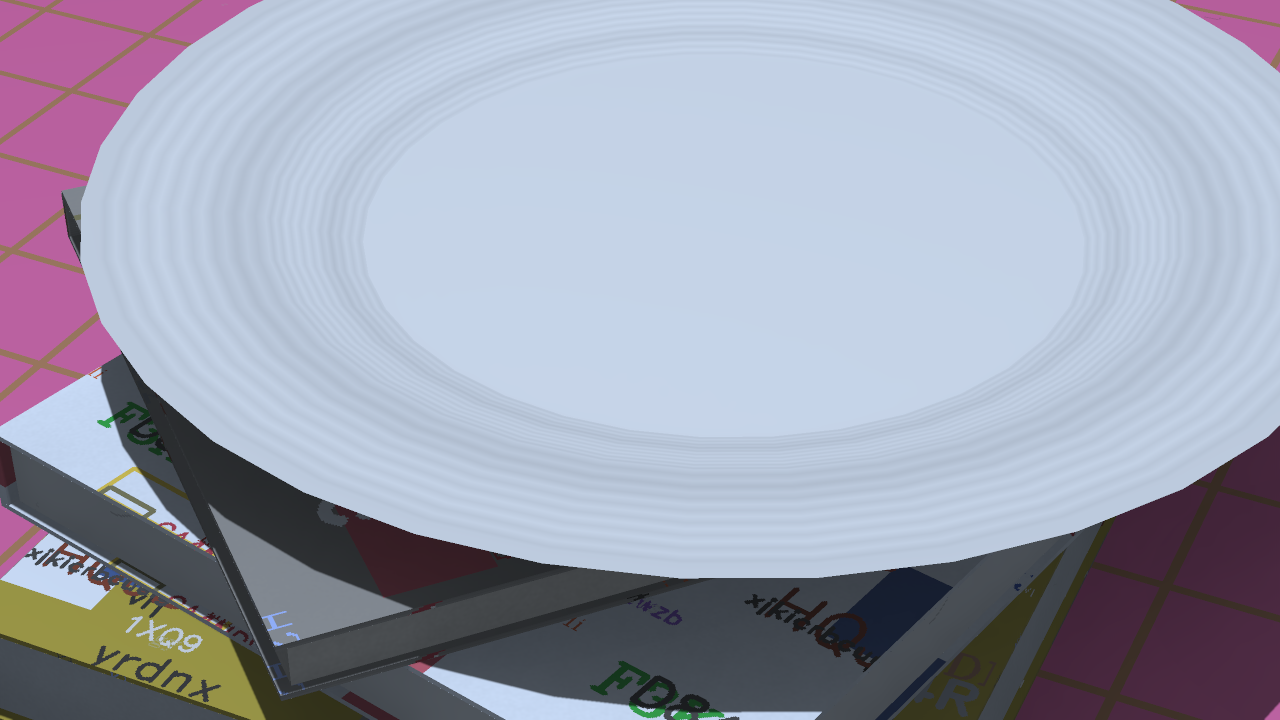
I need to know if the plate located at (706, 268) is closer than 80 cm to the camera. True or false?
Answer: true
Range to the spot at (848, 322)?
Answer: about 40.5 cm
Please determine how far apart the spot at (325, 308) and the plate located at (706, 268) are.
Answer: about 6.5 cm
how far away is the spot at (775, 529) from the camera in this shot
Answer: about 34.7 cm
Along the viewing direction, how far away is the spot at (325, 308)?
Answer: about 40.2 cm
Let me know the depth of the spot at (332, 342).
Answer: about 39.1 cm
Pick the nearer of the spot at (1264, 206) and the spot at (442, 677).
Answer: the spot at (442, 677)
